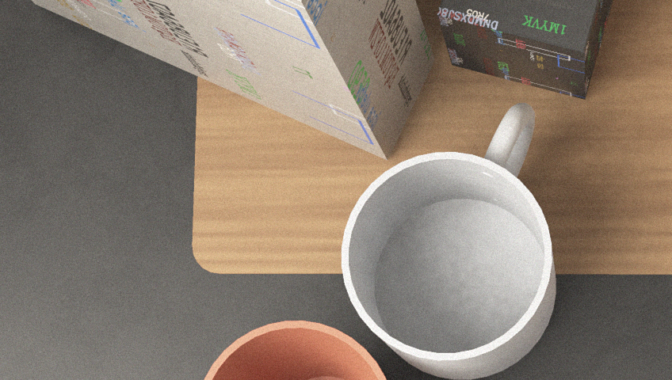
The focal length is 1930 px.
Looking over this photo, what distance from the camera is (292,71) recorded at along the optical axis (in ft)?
2.607

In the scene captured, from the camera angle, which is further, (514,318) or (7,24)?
(7,24)

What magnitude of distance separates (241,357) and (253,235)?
0.112m

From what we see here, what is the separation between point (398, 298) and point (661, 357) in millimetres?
125

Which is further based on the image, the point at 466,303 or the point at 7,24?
the point at 7,24

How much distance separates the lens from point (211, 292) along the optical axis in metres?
0.923

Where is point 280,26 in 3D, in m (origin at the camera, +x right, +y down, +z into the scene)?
(-0.020, -0.060, 0.707)

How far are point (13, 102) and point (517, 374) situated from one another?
0.281m

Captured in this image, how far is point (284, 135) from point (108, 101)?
8.9 cm

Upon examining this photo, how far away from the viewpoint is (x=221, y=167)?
3.057 ft

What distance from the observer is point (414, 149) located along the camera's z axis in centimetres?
92.1

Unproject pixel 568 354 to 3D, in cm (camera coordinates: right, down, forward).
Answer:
(10.8, 7.6, 89.6)

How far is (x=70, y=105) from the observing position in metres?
0.948

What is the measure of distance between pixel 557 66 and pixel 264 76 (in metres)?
0.132

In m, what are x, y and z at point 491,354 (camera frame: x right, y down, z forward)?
(0.065, 0.069, 0.810)

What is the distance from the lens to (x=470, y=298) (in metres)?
0.901

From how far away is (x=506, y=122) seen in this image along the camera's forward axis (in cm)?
82.8

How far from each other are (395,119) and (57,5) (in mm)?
174

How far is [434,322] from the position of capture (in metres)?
0.901

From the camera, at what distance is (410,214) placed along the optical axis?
2.980ft

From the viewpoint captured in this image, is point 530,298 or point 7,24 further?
point 7,24
